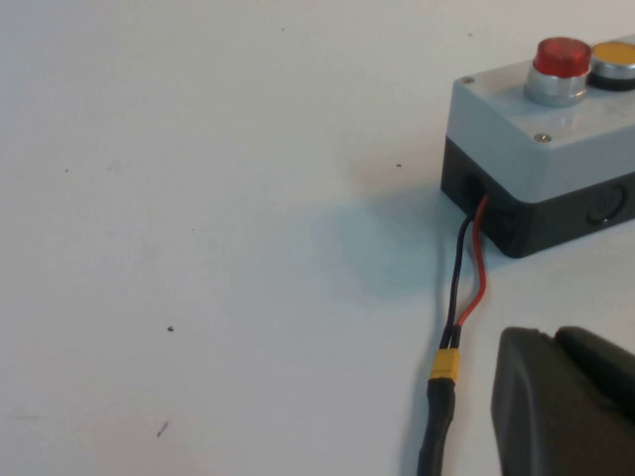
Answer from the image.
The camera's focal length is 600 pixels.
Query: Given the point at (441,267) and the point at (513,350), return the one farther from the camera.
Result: the point at (441,267)
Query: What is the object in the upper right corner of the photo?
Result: It is a grey and black control box with buttons on its top.
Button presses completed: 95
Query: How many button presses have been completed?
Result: A total of 95 button presses have been completed.
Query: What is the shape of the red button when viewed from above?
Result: Round.
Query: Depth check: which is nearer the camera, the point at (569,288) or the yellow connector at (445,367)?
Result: the yellow connector at (445,367)
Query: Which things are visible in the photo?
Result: A control box with buttons, a cable with thin wires, and part of a dark gripper are visible on or above a pale, marked surface.
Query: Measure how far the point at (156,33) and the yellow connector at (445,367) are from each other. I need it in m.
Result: roughly 0.426 m
